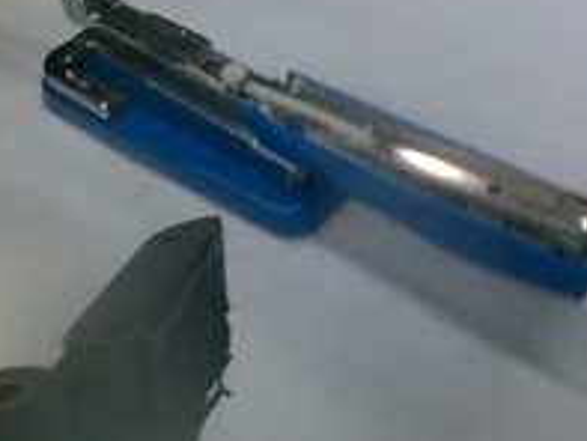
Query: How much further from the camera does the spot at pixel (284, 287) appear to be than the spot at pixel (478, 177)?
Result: Something like 2.8 cm.
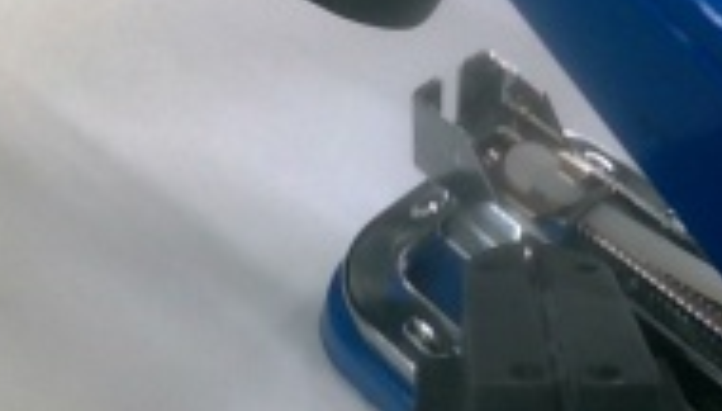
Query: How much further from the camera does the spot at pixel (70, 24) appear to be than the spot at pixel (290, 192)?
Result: Something like 4.3 cm.
